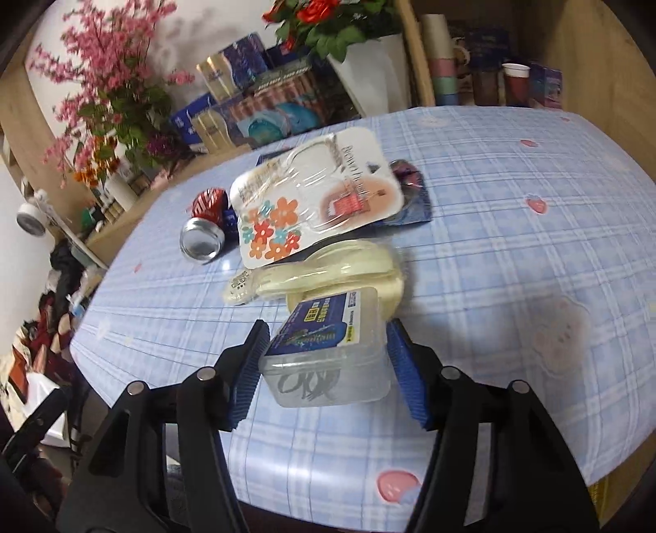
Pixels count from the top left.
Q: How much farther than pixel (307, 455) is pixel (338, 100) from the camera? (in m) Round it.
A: 0.46 m.
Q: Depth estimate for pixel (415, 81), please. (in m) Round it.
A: 0.41 m.
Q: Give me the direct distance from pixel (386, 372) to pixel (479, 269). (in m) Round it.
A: 0.13 m.
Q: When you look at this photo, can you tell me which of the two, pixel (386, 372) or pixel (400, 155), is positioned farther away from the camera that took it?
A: Pixel (400, 155).
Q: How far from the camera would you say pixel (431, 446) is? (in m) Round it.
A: 0.11 m.
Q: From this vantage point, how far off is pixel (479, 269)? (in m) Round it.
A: 0.17 m.
